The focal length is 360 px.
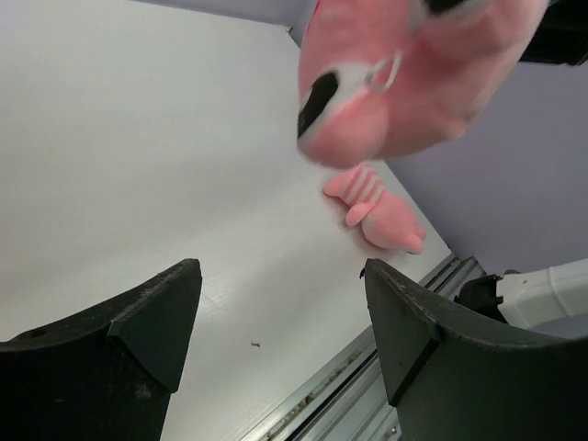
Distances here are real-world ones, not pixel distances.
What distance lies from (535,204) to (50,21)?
0.881 meters

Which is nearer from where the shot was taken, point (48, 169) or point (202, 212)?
point (48, 169)

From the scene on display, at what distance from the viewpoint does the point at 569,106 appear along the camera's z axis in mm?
626

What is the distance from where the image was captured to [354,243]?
61.8 cm

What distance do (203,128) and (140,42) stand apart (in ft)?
0.617

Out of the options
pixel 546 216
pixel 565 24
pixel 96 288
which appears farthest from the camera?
pixel 546 216

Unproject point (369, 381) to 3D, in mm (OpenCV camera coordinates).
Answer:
(100, 214, 490)

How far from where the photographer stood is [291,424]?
404 mm

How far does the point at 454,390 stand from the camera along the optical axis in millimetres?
68

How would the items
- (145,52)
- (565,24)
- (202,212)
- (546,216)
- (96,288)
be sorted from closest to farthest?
1. (565,24)
2. (96,288)
3. (202,212)
4. (145,52)
5. (546,216)

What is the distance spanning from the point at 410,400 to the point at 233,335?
1.144 feet

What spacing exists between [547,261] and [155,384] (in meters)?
0.823

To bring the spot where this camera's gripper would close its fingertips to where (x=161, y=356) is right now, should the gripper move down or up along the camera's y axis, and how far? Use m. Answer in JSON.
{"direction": "down", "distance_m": 0.023}

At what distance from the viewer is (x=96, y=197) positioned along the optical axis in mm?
413

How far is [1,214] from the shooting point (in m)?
0.351

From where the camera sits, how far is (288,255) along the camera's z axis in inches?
20.63

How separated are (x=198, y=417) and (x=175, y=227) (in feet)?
0.715

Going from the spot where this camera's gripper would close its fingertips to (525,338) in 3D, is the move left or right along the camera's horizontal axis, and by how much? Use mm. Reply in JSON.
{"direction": "right", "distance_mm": 48}

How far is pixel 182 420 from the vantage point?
0.345 m

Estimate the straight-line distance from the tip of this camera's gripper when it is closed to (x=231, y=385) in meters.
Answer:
0.292

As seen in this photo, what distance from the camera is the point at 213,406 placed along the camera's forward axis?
366mm

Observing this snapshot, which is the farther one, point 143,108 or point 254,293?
point 143,108

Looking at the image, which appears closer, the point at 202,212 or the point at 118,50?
the point at 202,212

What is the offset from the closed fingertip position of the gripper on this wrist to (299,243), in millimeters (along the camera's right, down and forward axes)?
(11, 10, 400)

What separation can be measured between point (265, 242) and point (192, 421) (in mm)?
243

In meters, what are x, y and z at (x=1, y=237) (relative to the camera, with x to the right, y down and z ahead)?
(-0.283, 0.011, 0.341)

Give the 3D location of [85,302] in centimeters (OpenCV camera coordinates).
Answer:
(-20.8, 7.6, 35.3)
